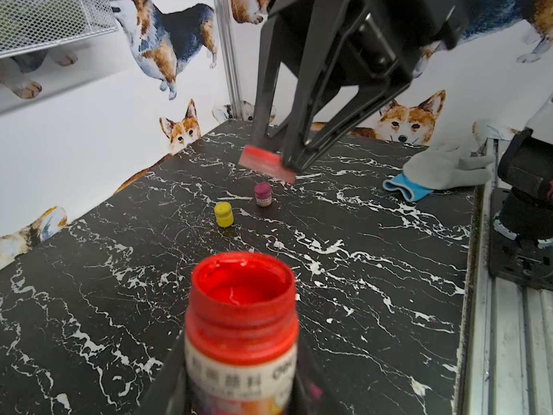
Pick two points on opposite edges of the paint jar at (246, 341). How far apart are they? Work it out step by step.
Physical size ≈ 2.9 cm
Endpoints: (185, 341), (296, 341)
Size in pixels = 296 − 185 = 111 px
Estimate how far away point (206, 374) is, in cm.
6.7
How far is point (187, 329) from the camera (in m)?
0.072
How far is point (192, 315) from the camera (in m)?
0.071
